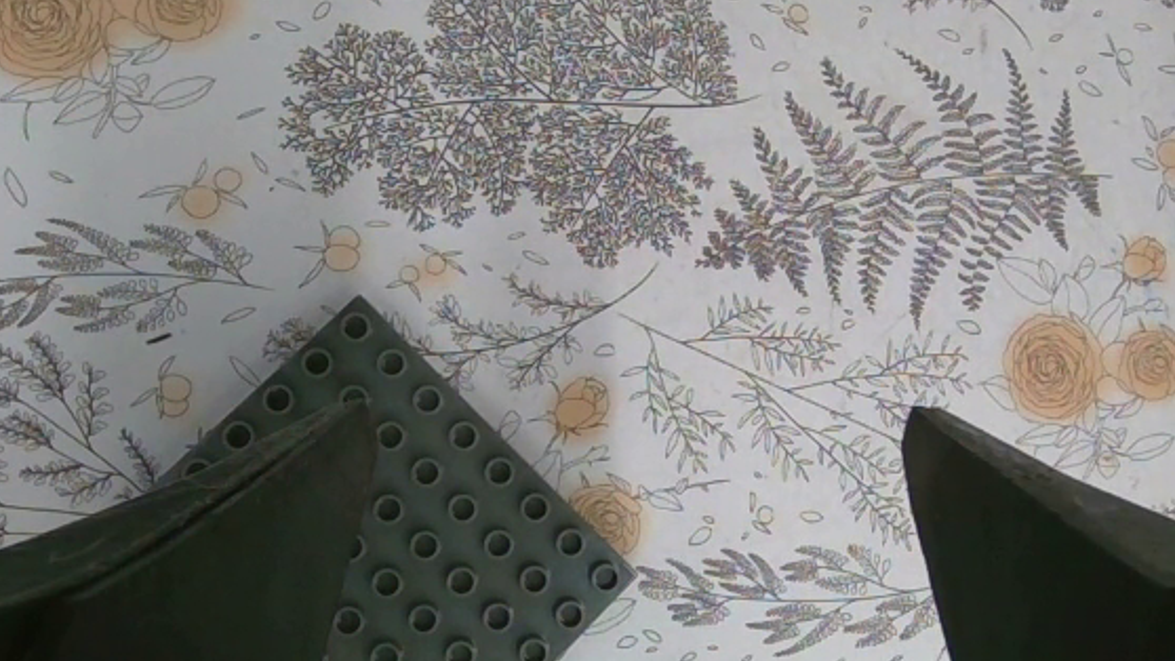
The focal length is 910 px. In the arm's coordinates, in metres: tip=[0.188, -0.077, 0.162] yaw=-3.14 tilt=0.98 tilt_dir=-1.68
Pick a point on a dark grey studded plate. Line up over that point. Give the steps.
Dark grey studded plate: pixel (485, 575)
Going straight down, the gripper lands at: (567, 413)
Error right in the picture ≈ -0.026 m
Error up in the picture ≈ -0.051 m
Picture right, in the arm's axes = (cos(yaw), sin(yaw)) = (cos(-3.14), sin(-3.14)) = (-1.000, -0.002)
Picture up, in the arm's axes = (-sin(yaw), cos(yaw)) = (0.002, -1.000)
Move = error right × picture right + error up × picture up = -0.026 × (-1.000, -0.002) + (-0.051) × (0.002, -1.000) = (0.026, 0.051) m
Goal = tip + move = (0.188, -0.077) + (0.026, 0.051) = (0.214, -0.026) m
Length of the move = √(0.026² + 0.051²) = 0.057 m
Lined up already (within 0.02 m)? 0.057 ≥ 0.02, so no
